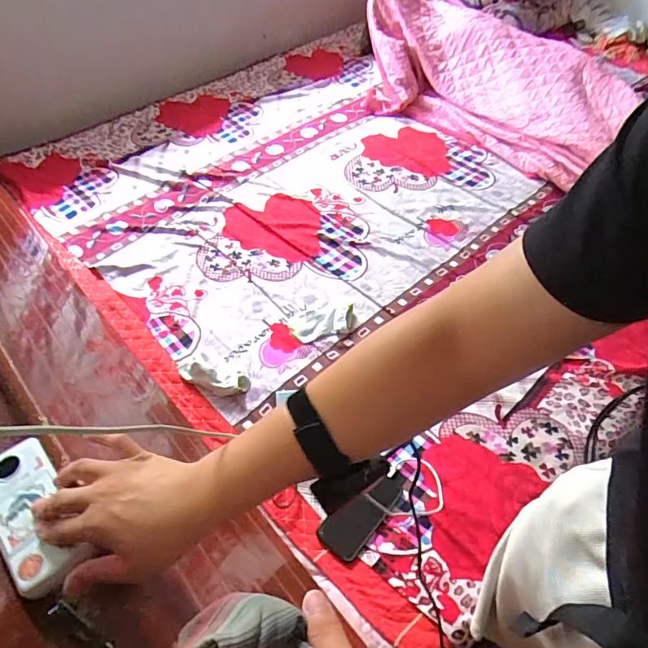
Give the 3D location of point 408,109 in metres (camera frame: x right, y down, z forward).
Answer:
(0.304, -0.773, 1.644)

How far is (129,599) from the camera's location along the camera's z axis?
1.337 feet

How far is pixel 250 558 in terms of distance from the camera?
0.756 metres

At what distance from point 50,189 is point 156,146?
0.347 metres

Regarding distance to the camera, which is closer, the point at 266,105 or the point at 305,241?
the point at 305,241

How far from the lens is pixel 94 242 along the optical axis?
122.0 cm

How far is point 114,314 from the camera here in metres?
1.076

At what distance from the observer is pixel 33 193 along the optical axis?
1349mm

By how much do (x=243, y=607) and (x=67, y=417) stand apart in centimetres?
109.2

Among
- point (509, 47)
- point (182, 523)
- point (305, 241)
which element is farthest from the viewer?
point (509, 47)

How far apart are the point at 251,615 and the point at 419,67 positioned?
188.4 cm

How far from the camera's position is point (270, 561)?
760mm

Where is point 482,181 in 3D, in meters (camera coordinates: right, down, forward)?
(0.498, -0.447, 1.433)

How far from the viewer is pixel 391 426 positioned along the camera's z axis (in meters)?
0.351

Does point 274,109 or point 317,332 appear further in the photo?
point 274,109

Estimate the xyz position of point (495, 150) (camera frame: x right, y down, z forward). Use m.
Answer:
(0.576, -0.584, 1.531)

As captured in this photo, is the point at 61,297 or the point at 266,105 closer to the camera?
the point at 61,297

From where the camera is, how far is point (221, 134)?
1.557 meters

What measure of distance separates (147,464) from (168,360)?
62.0 centimetres

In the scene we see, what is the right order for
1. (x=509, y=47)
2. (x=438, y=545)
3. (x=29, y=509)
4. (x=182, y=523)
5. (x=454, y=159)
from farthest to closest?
(x=509, y=47)
(x=454, y=159)
(x=438, y=545)
(x=29, y=509)
(x=182, y=523)

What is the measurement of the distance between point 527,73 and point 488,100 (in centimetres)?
16.9

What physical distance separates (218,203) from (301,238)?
28.9cm

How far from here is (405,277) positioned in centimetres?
116.4
